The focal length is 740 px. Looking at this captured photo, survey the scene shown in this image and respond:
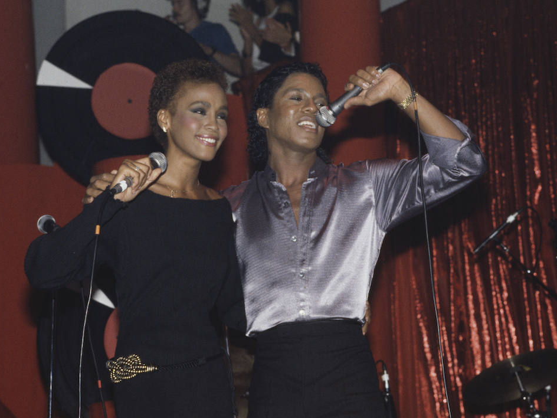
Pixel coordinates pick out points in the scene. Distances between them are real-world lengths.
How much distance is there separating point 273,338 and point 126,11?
3079 millimetres

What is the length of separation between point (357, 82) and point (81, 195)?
118 inches

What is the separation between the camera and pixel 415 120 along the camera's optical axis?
100 inches

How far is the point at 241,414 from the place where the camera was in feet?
13.0

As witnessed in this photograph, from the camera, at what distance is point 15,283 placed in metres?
4.71

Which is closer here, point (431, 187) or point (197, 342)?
point (197, 342)

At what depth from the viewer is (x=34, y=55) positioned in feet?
21.6

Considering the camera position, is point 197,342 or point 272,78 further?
point 272,78

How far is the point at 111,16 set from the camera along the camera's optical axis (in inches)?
189

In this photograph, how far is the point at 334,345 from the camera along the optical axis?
236 centimetres

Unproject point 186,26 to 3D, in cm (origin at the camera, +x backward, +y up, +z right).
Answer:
(-713, 176, -89)

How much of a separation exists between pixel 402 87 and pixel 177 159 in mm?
825

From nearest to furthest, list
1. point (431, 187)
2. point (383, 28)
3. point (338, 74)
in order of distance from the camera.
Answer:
1. point (431, 187)
2. point (338, 74)
3. point (383, 28)

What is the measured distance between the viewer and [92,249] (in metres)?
2.28

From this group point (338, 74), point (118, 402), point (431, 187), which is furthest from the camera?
point (338, 74)

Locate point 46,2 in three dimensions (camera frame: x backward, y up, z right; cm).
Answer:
(-751, 210, -235)

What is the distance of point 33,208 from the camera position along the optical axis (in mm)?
4887

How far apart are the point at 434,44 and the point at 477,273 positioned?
1575 mm

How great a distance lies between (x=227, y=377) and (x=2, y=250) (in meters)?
2.95

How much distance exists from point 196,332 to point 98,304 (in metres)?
1.65

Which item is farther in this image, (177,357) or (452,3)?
(452,3)

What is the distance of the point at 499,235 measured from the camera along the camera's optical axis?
459 centimetres

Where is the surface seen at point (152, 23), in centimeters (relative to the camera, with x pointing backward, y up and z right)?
(-478, 119, -81)
